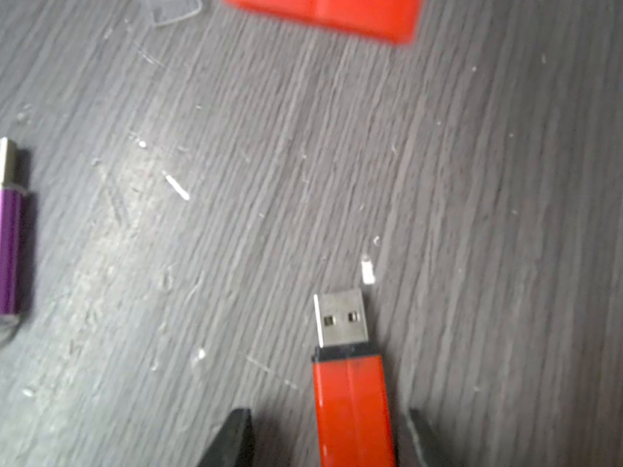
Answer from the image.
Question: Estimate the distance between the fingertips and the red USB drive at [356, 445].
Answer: It's 0.3 inches.

